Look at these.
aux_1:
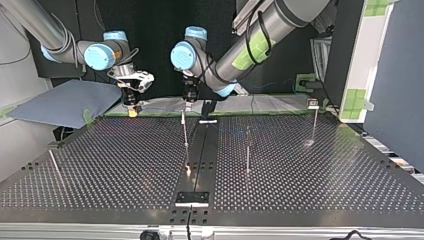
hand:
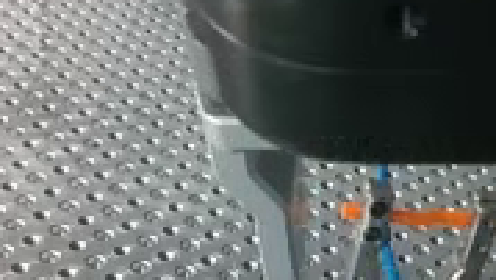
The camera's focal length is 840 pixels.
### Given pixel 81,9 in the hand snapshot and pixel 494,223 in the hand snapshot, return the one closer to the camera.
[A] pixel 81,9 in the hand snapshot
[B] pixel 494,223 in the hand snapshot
[B]

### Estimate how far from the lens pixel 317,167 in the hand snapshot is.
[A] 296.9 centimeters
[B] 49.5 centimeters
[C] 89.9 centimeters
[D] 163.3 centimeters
[B]

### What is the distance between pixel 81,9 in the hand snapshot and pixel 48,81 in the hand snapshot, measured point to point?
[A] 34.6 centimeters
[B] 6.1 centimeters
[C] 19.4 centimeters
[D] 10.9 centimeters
[D]

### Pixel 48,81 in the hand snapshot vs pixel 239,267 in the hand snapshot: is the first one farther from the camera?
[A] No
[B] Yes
[B]

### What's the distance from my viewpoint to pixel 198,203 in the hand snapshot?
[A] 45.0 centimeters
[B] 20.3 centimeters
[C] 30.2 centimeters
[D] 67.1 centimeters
[A]

